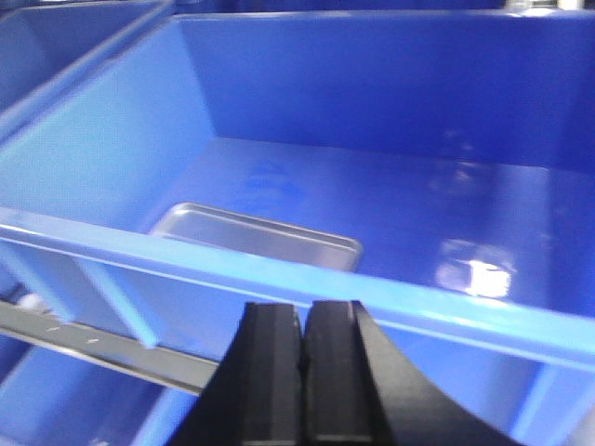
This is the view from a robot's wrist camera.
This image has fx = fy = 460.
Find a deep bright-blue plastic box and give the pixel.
column 279, row 275
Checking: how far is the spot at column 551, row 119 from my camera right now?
46.7 centimetres
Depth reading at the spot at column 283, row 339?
9.6 centimetres
